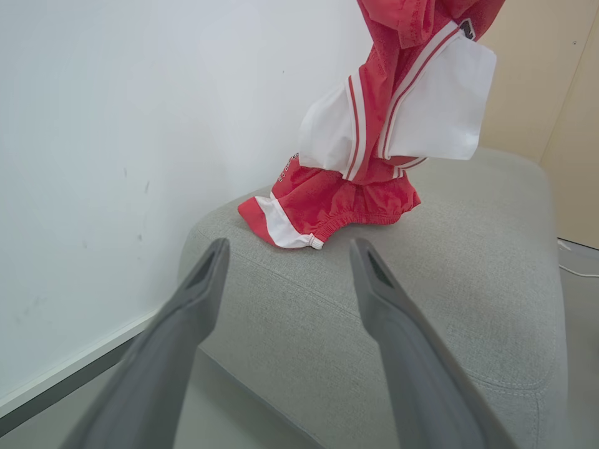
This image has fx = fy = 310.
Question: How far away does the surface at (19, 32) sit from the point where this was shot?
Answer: I'd say 0.341 m.

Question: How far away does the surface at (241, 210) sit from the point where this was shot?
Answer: I'd say 0.462 m.

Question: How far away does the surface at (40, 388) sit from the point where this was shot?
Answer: I'd say 0.473 m.

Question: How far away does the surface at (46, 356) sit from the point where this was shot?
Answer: I'd say 0.480 m.

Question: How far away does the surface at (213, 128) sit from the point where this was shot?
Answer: I'd say 0.638 m.

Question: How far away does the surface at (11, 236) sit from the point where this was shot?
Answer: I'd say 0.396 m.

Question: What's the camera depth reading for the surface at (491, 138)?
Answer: It's 1.360 m away.

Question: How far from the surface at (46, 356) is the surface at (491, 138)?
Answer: The distance is about 1.682 m.

